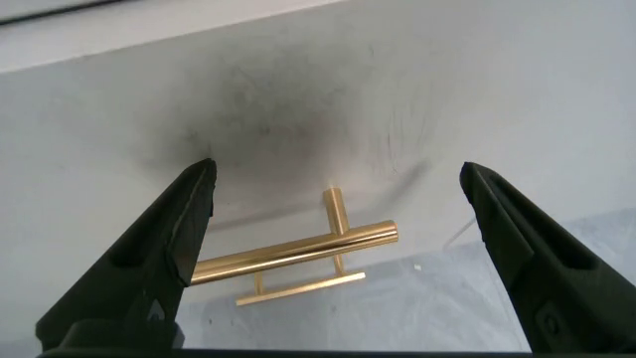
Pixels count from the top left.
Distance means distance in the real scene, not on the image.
Prompt: Let me check the distance from the point at 333,326 to the point at 191,335.
Response: 9.7 inches

Prompt: I want to know how far the point at 333,326 is from the camera.
Response: 22.0 inches

Prompt: how far is the point at 363,315 from the point at 456,329 in real life
Response: 6.1 inches

Prompt: For this image, determine the depth of the point at 450,273.
Response: 22.5 inches

Prompt: The point at 450,273 is how far from the point at 410,313?
Response: 3.9 inches

Prompt: What's the depth of the point at 410,313 in this frame?
Response: 21.8 inches

Prompt: What's the z-distance of the point at 444,279 from the camera?
Response: 22.4 inches

Prompt: Looking at this photo, what's the depth of the point at 191,335?
Response: 22.2 inches

